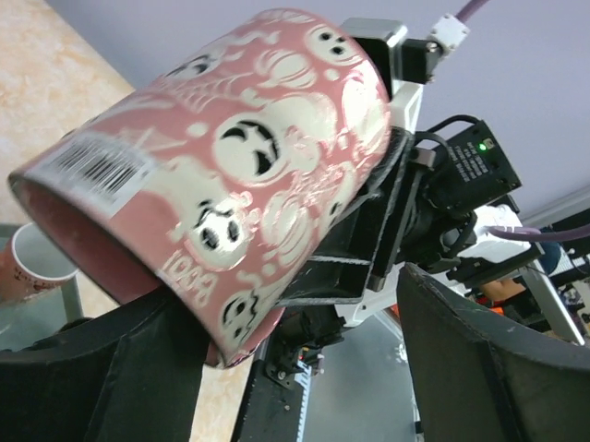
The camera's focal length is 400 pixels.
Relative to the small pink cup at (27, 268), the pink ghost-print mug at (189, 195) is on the right in the image.
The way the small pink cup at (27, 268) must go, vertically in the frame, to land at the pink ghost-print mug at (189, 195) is up.
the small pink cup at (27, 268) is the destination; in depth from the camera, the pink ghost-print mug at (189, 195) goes farther
